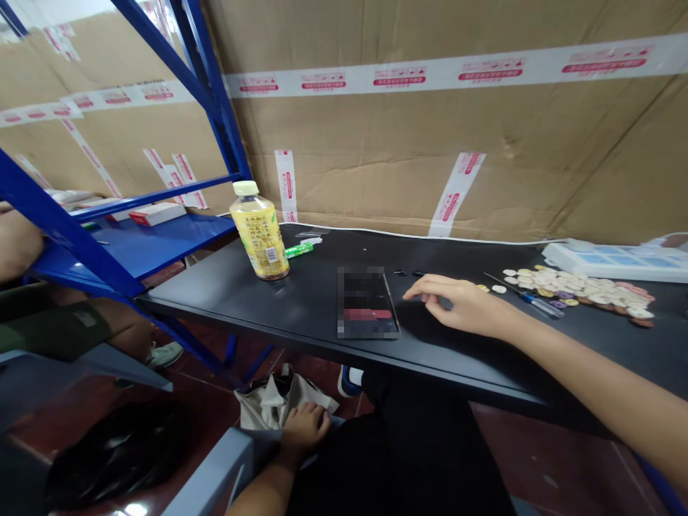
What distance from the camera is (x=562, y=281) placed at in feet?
1.30

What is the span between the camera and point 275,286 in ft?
1.31

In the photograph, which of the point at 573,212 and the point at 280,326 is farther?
the point at 573,212

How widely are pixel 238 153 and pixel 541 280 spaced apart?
0.68 m

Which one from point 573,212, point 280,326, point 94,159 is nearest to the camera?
point 280,326

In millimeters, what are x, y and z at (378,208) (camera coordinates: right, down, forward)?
(80, -157, 553)

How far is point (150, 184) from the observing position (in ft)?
2.19

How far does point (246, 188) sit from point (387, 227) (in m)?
0.37

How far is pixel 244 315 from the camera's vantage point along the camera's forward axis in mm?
332

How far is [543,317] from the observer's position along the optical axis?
0.34m

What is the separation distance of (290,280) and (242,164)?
1.281 ft

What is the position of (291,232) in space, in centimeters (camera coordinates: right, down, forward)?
(-15.5, -9.9, 64.8)

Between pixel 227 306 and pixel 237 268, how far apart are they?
12.9 cm

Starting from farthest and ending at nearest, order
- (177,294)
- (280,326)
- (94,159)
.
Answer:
(94,159)
(177,294)
(280,326)

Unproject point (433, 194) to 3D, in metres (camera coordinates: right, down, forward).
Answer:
(0.191, -0.182, 0.507)

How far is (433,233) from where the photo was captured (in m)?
0.56

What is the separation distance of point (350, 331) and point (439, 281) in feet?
0.47

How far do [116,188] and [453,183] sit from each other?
106.6 centimetres

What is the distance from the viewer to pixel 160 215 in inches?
24.86

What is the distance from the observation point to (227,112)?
0.44 metres

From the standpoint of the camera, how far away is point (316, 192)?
561 millimetres
